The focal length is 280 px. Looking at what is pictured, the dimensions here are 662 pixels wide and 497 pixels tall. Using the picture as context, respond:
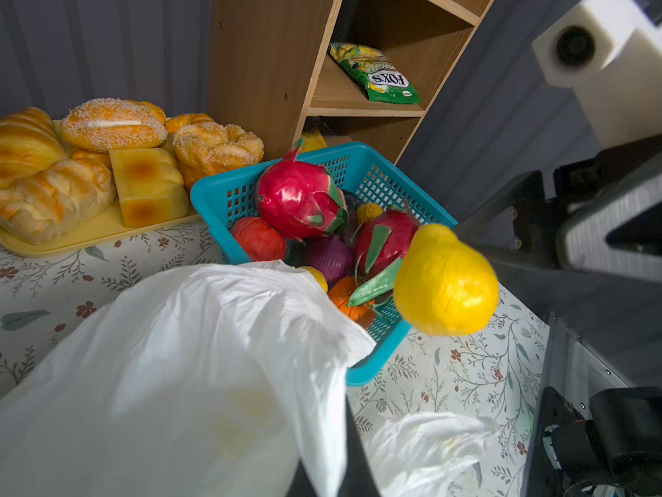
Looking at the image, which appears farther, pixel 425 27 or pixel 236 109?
pixel 425 27

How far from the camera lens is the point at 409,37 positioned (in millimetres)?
536

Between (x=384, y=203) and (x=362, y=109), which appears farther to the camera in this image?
(x=384, y=203)

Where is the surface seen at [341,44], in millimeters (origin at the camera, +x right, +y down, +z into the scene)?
(21, -361, 526)

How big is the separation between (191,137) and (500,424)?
0.56 meters

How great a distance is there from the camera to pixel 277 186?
0.993 ft

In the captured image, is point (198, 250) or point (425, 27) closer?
point (198, 250)

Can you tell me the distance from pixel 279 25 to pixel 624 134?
36.0 cm

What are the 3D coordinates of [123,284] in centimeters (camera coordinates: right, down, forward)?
(-23.4, 3.8, 31.3)

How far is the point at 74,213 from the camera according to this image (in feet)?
1.02

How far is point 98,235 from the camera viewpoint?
1.091 feet

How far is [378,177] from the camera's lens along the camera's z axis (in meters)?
0.52

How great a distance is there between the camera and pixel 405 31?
537mm

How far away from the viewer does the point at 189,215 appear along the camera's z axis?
0.39 m

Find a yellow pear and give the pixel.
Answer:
(444, 280)

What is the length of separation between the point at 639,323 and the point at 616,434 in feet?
1.15

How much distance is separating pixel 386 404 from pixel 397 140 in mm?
485

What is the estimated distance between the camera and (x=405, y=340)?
1.361 feet
